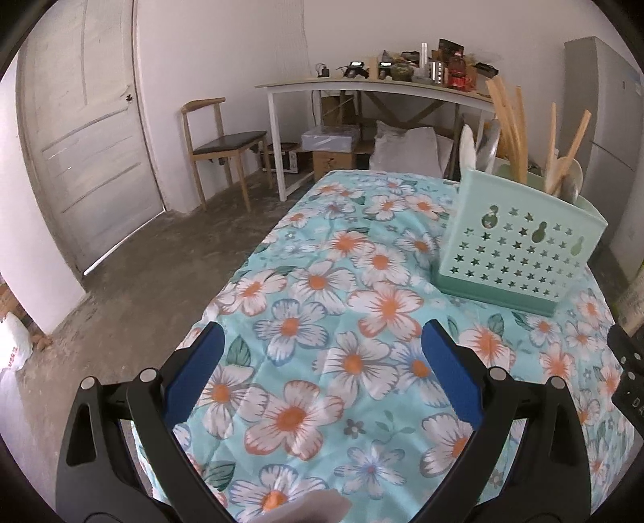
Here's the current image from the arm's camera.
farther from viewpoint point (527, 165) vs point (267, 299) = point (267, 299)
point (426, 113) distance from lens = 60.8 inches
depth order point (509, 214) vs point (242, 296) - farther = point (242, 296)
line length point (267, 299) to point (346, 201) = 8.9 inches
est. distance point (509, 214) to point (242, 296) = 10.8 inches
